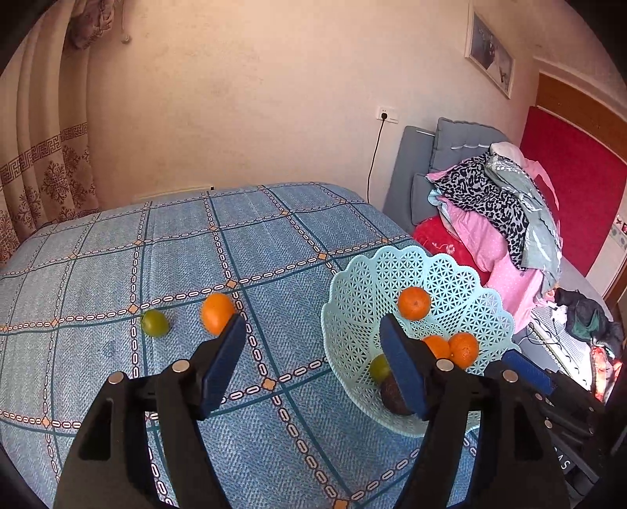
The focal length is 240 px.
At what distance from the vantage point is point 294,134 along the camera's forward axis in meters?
1.07

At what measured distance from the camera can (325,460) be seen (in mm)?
142

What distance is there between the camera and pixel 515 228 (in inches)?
32.78

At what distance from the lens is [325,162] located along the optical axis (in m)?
1.24

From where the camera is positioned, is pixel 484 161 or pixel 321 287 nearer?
pixel 321 287

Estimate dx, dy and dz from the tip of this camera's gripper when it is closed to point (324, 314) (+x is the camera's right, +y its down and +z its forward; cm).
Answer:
(1.1, 1.3, 6.8)

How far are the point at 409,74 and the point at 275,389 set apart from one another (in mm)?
1634

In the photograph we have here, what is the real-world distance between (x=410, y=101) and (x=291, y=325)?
155.5 centimetres

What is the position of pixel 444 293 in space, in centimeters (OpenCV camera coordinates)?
(16.7, 4.6, 26.6)

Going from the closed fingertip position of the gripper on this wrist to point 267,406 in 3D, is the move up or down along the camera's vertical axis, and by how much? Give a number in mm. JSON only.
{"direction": "down", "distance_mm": 92}

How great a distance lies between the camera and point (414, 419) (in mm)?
154

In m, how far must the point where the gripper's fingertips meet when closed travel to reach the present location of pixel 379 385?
0.11

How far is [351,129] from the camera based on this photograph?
3.863 feet

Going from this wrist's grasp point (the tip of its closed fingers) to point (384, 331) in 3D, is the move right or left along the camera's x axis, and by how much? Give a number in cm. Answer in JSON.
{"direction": "right", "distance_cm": 3.4}

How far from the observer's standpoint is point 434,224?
1323mm

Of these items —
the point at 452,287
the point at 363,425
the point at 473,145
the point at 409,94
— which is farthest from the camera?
the point at 473,145

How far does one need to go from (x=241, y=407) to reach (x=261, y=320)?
0.318 feet

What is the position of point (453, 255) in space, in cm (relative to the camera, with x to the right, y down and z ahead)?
(80.2, -1.0, 118.4)

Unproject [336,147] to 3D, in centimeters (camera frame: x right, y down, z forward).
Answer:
(13.6, -59.7, 120.8)

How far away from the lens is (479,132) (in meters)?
1.29

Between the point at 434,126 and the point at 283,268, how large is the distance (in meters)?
1.69

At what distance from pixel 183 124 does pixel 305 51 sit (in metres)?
0.64

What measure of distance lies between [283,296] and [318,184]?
364 mm

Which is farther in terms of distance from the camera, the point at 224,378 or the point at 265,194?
the point at 265,194

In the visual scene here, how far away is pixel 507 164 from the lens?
41.00 inches

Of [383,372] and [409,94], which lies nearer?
[383,372]

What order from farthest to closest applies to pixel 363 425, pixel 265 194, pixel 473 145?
pixel 473 145, pixel 265 194, pixel 363 425
